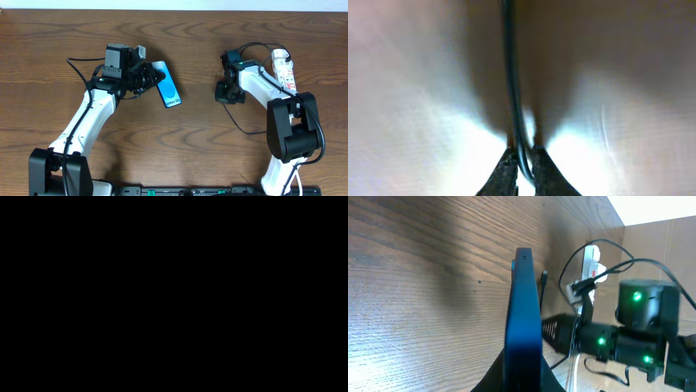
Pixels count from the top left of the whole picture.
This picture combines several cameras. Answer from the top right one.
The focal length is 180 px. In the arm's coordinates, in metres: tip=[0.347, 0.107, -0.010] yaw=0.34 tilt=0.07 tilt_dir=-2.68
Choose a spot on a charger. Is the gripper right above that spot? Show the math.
Charger: pixel (510, 76)
Going straight down, the gripper lands at: (520, 160)
Offset right in the image ≈ -0.005 m
Offset up in the image ≈ 0.047 m
Image right, in the arm's axes = (cos(yaw), sin(yaw)) = (cos(0.34), sin(0.34)) = (0.943, 0.333)
Image up, in the arm's axes = (-sin(yaw), cos(yaw)) = (-0.333, 0.943)
Move = offset right · image right + offset up · image up = -0.005 · (0.943, 0.333) + 0.047 · (-0.333, 0.943) = (-0.020, 0.043) m
New position = tip + move = (0.347, 0.107) + (-0.020, 0.043) = (0.327, 0.150) m
Length of the move = √((-0.020)² + 0.043²) = 0.047 m
Lined up (within 0.02 m)? 0.047 ≥ 0.02, so no
